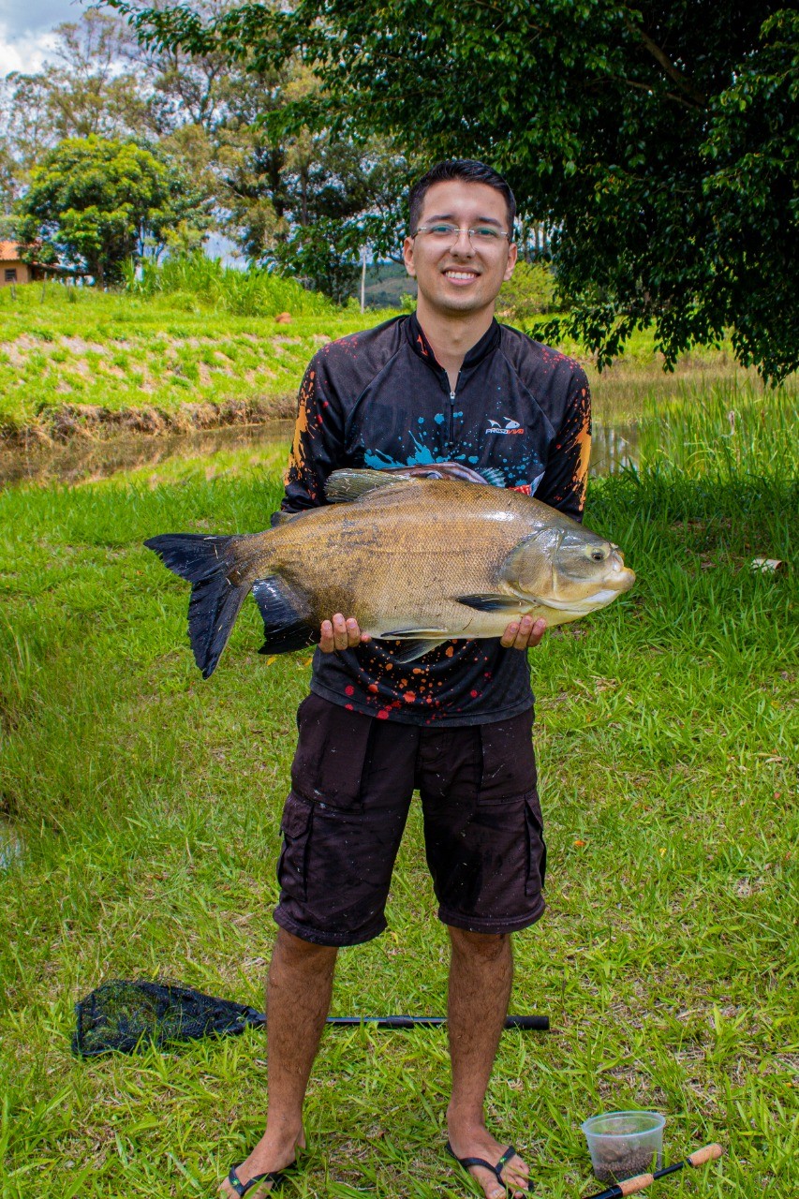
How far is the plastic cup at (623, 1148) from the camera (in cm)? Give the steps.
Edge pixels: (581, 1126), (664, 1126)
True size ≈ 20.7 cm
Apparent size = 664 − 581 = 83 px
Focal length ≈ 980 px
Depth = focal length × true size ÷ apparent size = 980 × 20.7 ÷ 83 = 244.4 cm
